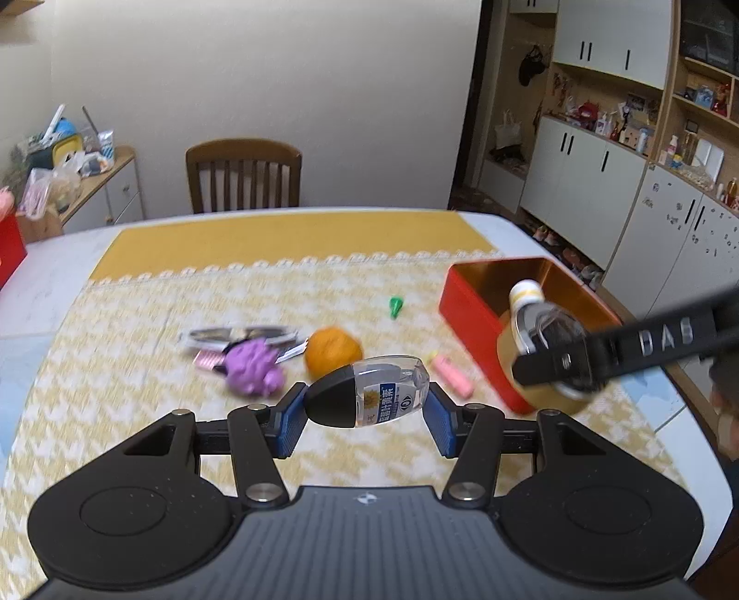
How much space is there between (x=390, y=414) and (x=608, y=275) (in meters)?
2.312

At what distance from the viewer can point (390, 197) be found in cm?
140.4

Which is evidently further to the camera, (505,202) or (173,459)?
(505,202)

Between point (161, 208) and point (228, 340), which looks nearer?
point (228, 340)

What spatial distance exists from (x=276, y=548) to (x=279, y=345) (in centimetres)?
31.8

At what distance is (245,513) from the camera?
0.179ft

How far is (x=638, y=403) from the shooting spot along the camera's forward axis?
322 millimetres

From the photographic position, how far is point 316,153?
1.202m

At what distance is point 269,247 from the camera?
1.685 ft

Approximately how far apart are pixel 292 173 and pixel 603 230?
1.944 metres

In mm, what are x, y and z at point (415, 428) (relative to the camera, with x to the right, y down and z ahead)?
(45, 108, 293)

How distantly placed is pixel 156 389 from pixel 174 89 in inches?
43.86

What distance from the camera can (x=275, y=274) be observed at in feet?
1.500

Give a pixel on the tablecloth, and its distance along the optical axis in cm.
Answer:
[139,369], 30.2 cm

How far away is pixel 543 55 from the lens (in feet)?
7.014

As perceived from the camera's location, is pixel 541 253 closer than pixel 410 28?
Yes

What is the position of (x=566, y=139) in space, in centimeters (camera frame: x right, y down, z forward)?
(142.6, -119.4, 193.9)

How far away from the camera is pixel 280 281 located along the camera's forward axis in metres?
0.446
